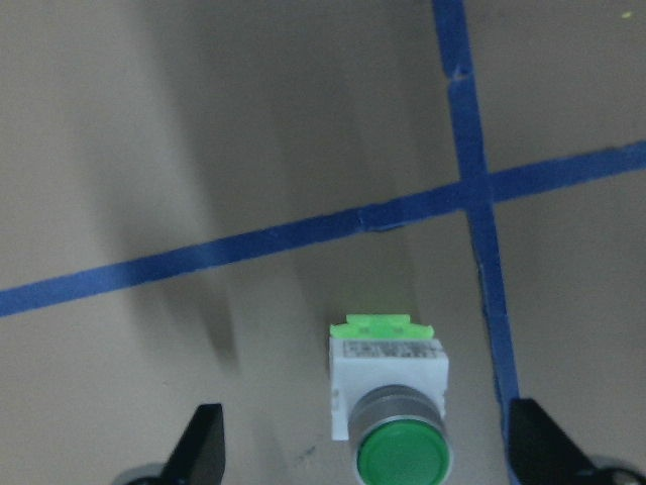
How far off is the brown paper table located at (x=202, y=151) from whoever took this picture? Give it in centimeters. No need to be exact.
16 cm
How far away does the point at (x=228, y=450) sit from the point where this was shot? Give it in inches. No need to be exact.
7 in
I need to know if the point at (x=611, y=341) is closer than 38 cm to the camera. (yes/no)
yes
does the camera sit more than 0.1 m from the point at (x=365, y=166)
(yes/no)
yes
